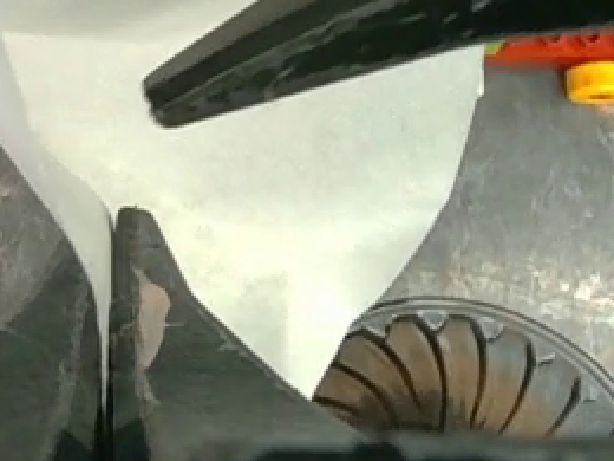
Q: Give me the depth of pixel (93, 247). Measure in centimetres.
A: 12.3cm
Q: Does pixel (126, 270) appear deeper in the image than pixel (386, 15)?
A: yes
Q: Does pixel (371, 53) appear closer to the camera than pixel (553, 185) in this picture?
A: yes
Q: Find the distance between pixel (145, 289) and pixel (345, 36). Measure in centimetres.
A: 3.5cm
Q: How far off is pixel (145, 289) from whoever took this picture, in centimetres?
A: 10.9cm
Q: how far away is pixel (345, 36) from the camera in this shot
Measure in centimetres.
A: 9.3cm
